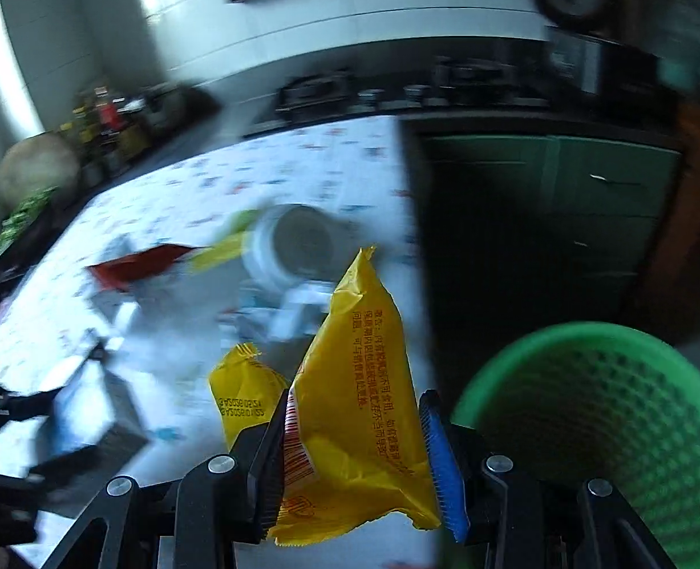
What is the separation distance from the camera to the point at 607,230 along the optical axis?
0.740 metres

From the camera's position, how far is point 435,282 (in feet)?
3.094

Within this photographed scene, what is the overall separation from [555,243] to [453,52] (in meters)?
0.681

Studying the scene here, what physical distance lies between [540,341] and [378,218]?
0.691ft

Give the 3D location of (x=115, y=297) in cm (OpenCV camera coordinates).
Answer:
(-23.7, 0.8, 29.9)

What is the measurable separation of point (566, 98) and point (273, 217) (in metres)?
0.836

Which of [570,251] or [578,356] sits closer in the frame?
[578,356]

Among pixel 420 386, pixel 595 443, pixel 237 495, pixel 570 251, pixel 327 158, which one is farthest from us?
pixel 570 251

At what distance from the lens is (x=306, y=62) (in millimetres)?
995

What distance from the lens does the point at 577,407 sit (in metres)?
0.296

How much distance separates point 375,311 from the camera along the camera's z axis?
10.8 centimetres

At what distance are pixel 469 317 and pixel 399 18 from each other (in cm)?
98.7

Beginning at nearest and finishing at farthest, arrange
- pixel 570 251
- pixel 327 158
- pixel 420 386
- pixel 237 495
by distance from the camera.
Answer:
pixel 237 495 → pixel 420 386 → pixel 327 158 → pixel 570 251

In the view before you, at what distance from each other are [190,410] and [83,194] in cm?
102.0

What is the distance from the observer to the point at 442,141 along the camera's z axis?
2.165ft

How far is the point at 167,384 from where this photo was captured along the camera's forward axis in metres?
0.269

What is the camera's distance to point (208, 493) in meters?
0.063

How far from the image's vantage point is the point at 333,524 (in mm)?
86

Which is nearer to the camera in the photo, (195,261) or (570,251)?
(195,261)

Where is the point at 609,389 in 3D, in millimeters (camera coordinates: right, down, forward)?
(253, 97, 263)

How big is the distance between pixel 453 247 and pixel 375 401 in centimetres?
80.0

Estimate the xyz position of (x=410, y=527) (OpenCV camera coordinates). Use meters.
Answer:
(0.034, 0.136, 0.163)

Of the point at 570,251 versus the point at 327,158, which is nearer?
the point at 327,158
